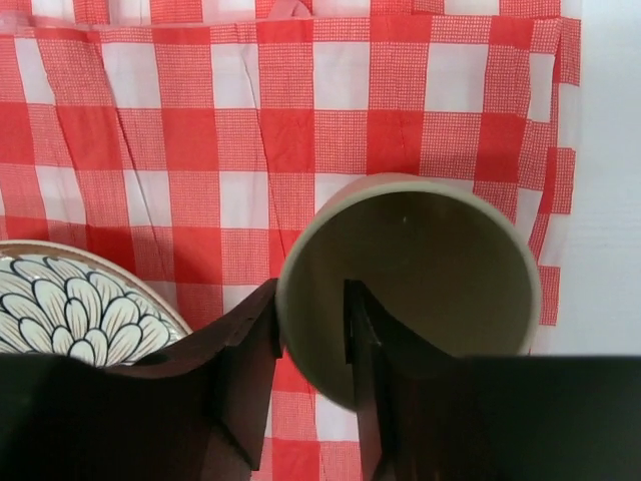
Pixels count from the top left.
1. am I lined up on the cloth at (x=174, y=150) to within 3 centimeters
No
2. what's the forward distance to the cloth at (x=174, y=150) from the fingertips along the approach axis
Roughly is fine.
9 centimeters
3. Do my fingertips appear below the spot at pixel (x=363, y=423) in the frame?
No
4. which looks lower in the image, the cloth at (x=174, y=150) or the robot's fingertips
The robot's fingertips
